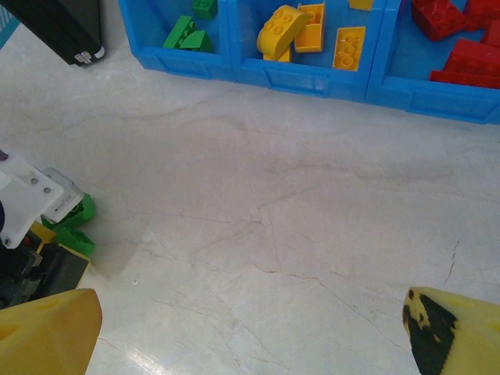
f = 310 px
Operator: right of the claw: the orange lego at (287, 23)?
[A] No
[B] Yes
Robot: B
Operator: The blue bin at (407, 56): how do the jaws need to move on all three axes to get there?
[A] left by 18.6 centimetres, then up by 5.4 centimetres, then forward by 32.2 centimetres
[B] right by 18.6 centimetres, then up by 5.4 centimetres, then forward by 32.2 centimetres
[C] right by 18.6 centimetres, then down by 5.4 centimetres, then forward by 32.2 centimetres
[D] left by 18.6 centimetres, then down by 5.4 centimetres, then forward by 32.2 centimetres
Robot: B
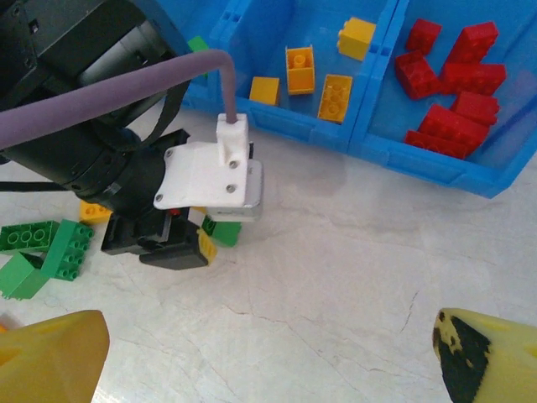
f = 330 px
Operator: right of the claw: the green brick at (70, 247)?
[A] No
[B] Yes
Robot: A
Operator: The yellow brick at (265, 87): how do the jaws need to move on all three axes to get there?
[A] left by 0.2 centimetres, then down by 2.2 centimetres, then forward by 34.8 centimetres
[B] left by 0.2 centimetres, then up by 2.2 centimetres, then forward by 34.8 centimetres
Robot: B
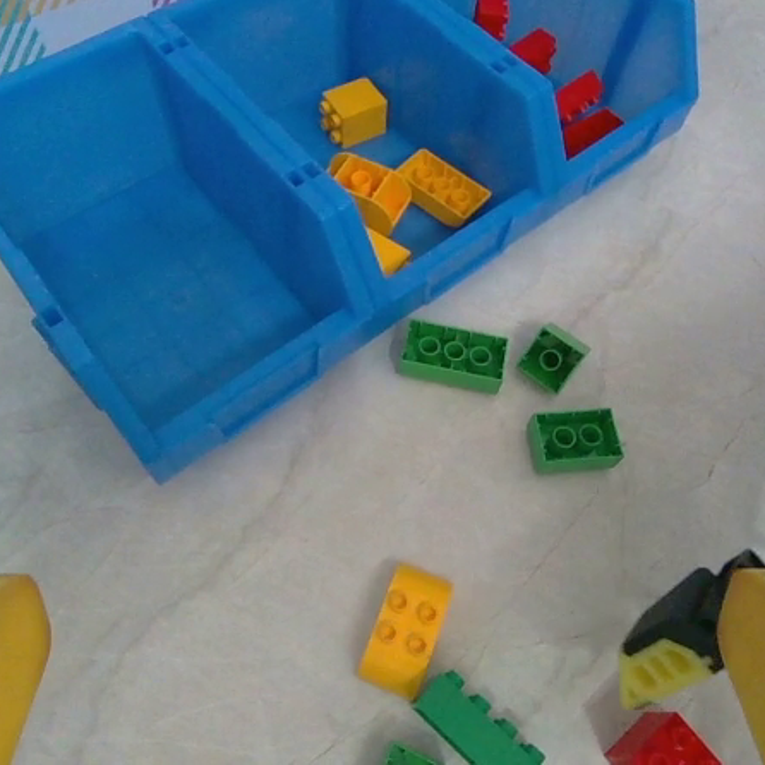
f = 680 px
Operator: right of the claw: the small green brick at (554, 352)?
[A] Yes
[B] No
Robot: A
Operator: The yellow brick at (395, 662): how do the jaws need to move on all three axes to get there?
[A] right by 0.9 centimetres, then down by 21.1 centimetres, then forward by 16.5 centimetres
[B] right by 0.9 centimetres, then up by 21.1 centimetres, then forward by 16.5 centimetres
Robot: A
